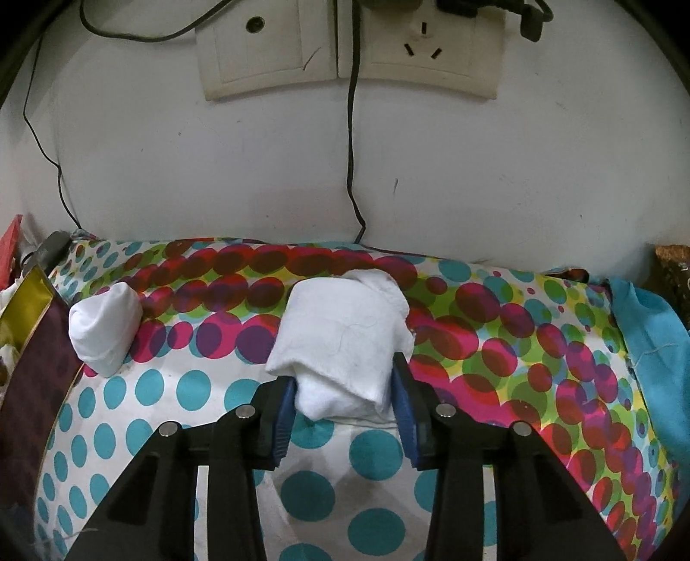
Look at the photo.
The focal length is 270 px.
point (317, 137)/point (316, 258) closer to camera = point (317, 137)
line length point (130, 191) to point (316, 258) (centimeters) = 20
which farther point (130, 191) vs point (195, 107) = point (130, 191)
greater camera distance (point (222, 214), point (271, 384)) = point (222, 214)
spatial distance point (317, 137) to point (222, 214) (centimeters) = 10
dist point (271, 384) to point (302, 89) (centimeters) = 15
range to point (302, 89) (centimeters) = 11
